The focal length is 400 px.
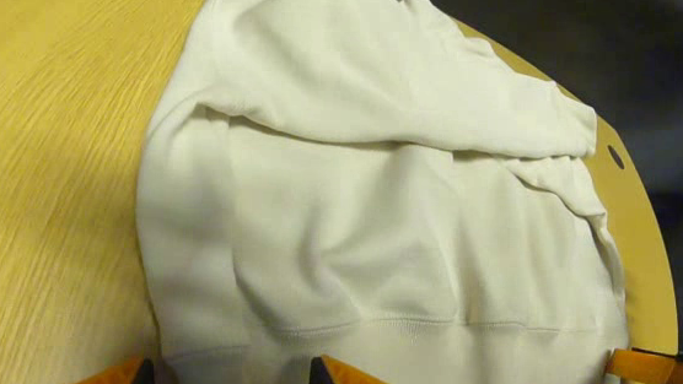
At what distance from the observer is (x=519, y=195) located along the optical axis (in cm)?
27.3

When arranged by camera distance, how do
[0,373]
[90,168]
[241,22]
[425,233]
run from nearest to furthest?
1. [0,373]
2. [90,168]
3. [425,233]
4. [241,22]

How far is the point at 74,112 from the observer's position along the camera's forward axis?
155mm

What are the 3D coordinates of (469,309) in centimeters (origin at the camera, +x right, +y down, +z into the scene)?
(7.0, 6.7, 19.0)

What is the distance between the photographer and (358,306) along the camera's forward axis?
160mm

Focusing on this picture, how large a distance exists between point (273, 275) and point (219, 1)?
22.9 cm

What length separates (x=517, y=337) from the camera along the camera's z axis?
0.19 metres

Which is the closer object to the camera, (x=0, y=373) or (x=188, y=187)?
(x=0, y=373)

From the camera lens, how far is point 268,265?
0.497 feet

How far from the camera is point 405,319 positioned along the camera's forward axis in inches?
6.63

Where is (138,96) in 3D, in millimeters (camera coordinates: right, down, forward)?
(-103, -59, 179)

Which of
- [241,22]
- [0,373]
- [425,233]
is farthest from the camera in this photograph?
[241,22]

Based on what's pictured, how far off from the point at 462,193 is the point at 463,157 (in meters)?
0.04

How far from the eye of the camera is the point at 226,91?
7.57 inches

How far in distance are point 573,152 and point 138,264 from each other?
1.338 feet

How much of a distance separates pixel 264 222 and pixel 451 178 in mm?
130

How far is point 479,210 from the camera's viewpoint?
24.0cm

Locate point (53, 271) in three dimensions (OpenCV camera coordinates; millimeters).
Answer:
(-105, 34, 114)

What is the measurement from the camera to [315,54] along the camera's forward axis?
0.728ft

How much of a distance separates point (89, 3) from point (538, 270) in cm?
37.6

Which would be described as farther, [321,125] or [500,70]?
[500,70]

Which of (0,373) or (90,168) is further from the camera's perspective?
(90,168)

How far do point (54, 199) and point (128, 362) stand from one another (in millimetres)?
82
